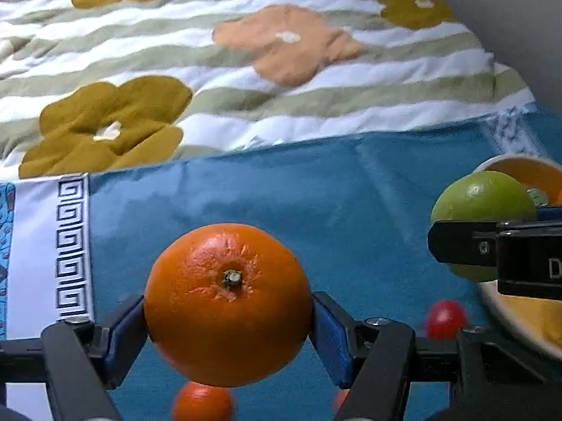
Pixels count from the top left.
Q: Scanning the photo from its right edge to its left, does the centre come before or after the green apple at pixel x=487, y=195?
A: After
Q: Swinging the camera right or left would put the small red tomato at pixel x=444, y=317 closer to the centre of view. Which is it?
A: Right
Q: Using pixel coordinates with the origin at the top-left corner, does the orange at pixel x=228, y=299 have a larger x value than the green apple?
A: No
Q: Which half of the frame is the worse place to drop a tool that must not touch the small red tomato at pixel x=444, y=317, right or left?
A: Right
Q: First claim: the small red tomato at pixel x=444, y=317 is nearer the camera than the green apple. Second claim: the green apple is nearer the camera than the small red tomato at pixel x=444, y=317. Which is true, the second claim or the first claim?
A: The second claim
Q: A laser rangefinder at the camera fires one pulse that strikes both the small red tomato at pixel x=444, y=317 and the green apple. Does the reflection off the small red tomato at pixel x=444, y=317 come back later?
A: Yes
